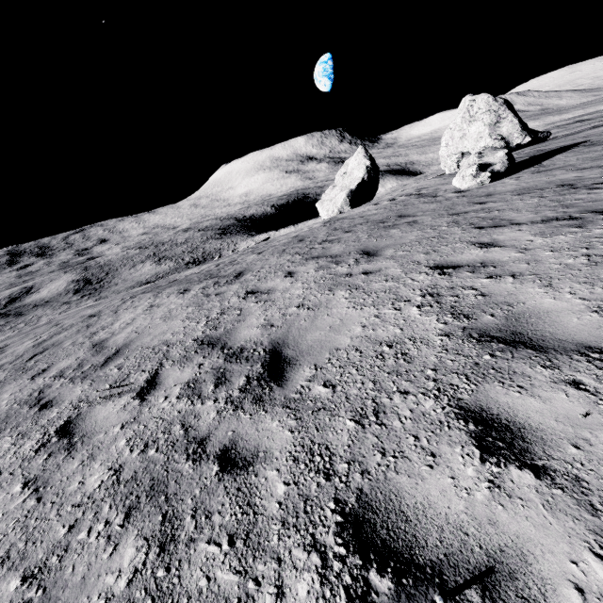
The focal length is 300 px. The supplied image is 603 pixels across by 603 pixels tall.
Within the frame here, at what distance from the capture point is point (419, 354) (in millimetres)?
3043

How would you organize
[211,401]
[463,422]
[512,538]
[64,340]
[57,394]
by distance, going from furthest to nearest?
[64,340] > [57,394] > [211,401] > [463,422] > [512,538]

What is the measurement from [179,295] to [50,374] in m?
3.88

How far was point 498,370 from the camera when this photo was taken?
2.52m

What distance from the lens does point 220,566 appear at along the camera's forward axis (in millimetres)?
1801

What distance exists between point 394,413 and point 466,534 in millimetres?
945

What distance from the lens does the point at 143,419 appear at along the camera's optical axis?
3.53 m

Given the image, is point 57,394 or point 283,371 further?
point 57,394

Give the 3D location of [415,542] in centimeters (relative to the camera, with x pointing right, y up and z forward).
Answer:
(61, -128, 161)

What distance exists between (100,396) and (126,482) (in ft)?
7.65

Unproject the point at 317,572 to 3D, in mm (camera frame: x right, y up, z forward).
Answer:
(89, -1457, 1622)

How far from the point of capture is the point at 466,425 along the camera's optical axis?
2.15m

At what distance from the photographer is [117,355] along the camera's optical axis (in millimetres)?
5988

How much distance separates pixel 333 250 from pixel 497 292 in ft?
16.8

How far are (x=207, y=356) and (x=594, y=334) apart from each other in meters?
4.46

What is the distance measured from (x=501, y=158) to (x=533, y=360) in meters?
11.9

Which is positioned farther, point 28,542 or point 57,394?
point 57,394

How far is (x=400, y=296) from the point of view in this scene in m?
4.36

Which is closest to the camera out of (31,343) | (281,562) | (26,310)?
(281,562)

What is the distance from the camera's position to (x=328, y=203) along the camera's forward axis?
102 feet

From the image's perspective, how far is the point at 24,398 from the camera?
538 centimetres

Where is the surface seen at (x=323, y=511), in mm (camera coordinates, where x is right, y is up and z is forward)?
(140, -1330, 1912)

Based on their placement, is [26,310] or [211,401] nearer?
[211,401]
